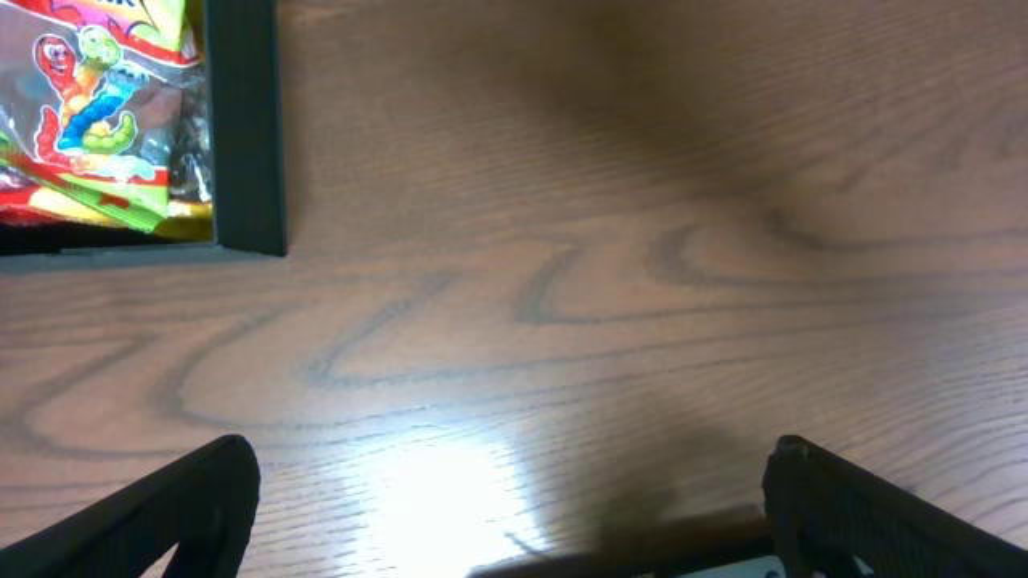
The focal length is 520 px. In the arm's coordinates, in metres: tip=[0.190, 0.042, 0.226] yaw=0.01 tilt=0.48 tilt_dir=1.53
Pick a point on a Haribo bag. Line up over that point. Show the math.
Haribo bag: at (101, 73)
Spot straight below the gripper: (501, 360)
Gap right in the image: about -0.192 m
Gap up in the image: about 0.144 m
Image right, in the arm's axes = (cos(yaw), sin(yaw)) = (cos(0.01), sin(0.01)) = (1.000, 0.010)
Image up, in the arm's axes = (-sin(yaw), cos(yaw)) = (-0.010, 1.000)
Move = gap right * image right + gap up * image up = -0.192 * (1.000, 0.010) + 0.144 * (-0.010, 1.000) = (-0.193, 0.142) m
Target = tip + move = (0.190, 0.042) + (-0.193, 0.142) = (-0.003, 0.184) m
Distance to move = sqrt((-0.193)^2 + 0.142^2) = 0.240 m
Already lined up (within 0.02 m)? 0.240 >= 0.02, so no
